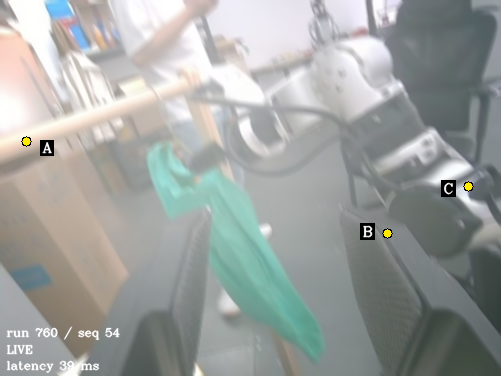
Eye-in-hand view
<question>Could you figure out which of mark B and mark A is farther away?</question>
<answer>mark A</answer>
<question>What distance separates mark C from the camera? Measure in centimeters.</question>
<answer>24.1 centimetres</answer>
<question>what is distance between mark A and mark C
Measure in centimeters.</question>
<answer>51.4 centimetres</answer>
